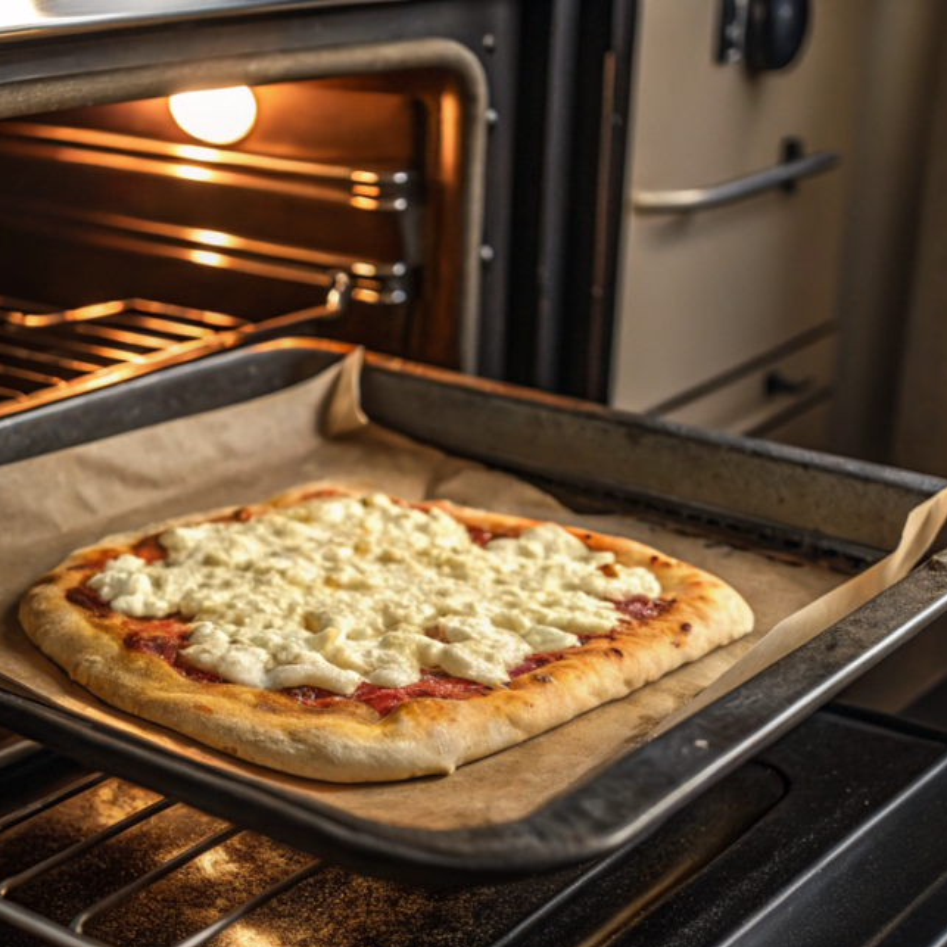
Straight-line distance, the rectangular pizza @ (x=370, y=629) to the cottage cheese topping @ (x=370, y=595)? Approximately 1.1 inches.
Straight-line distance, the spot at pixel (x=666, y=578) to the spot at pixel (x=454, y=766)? Approximately 6.1 inches.
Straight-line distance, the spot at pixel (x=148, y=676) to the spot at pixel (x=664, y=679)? Approximately 6.6 inches.
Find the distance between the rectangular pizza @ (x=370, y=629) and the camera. Approximately 28.9 inches.
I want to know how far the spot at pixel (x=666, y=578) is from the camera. Approximately 30.5 inches.
